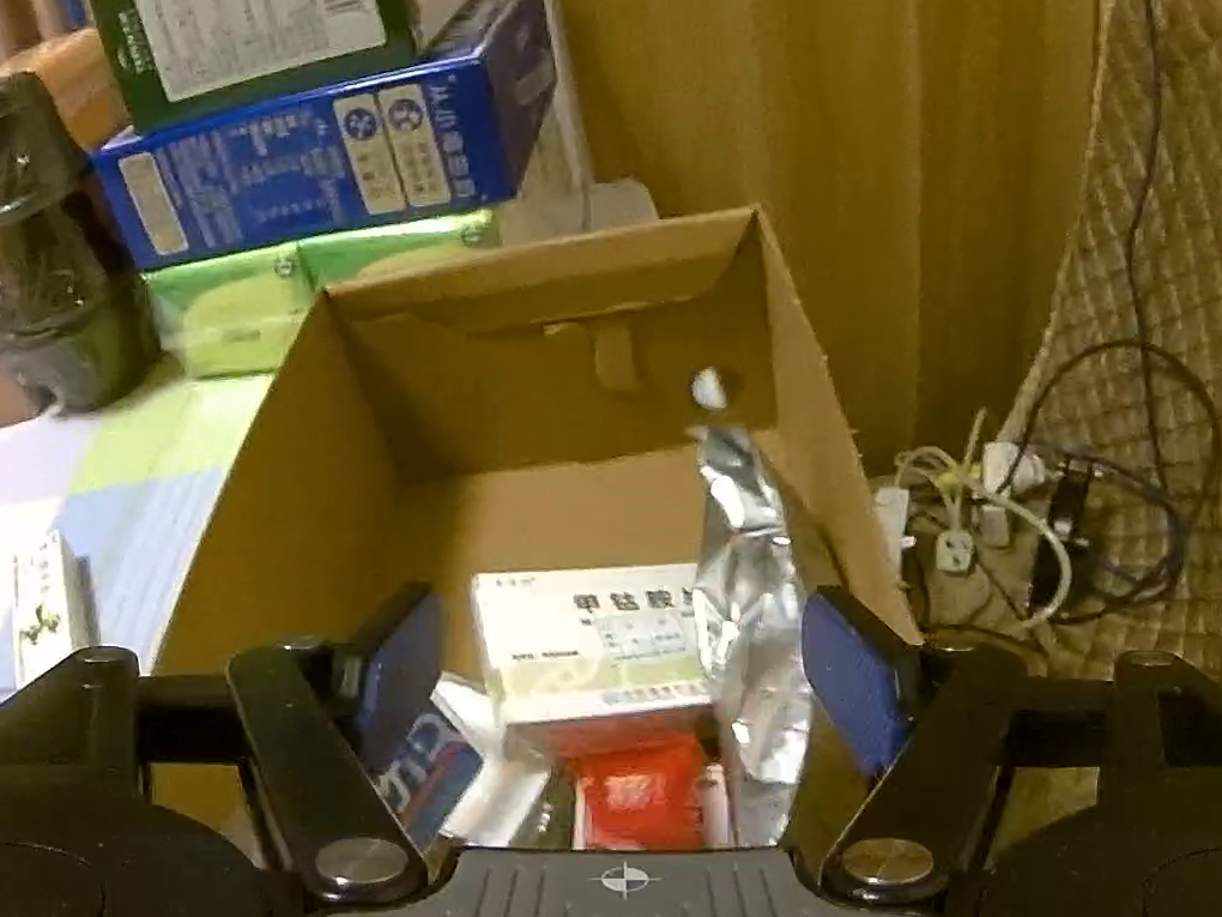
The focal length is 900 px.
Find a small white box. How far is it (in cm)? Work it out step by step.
Position in the image: (588, 658)
Edges: (484, 670), (695, 644)
Size in pixels = sqrt((695 - 484)^2 + (670 - 644)^2) = 213 px
True size: about 7.4 cm
Distance from the camera = focal length * true size / size in pixels = 900 * 7.4 / 213 = 31.3 cm
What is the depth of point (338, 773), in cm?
6.8
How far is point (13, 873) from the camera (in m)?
0.046
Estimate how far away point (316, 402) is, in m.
0.375
